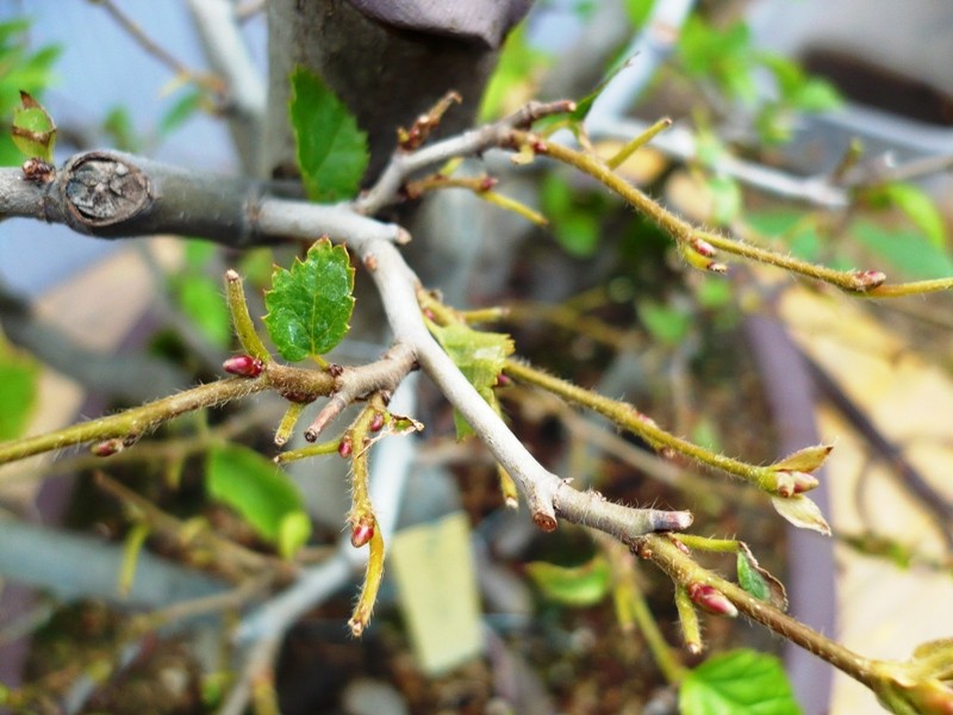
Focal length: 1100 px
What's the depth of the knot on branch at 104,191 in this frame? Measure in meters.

0.141

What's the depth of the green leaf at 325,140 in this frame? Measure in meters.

0.165

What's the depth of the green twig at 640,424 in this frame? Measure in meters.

0.140

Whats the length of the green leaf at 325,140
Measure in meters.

0.020

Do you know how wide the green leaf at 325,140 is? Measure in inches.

0.4

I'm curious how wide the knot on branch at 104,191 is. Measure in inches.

0.5

